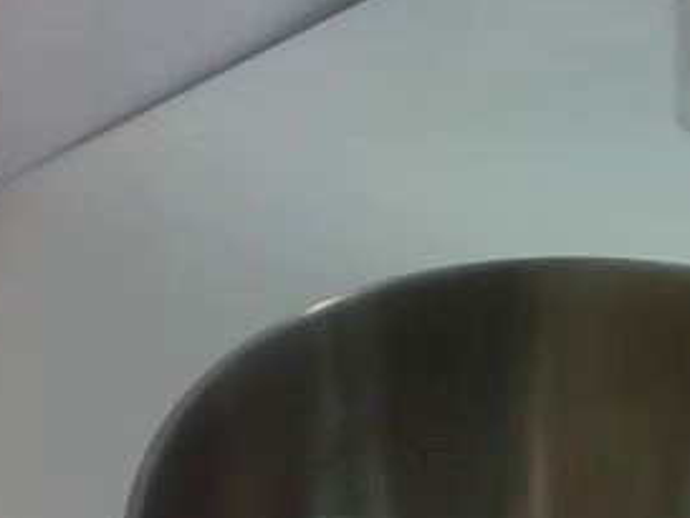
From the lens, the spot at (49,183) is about 59.8 centimeters away.
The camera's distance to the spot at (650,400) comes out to 38.6 centimeters.
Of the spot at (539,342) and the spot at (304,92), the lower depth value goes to the spot at (539,342).
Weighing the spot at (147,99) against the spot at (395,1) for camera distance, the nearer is the spot at (147,99).
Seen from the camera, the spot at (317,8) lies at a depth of 77.7 centimeters.
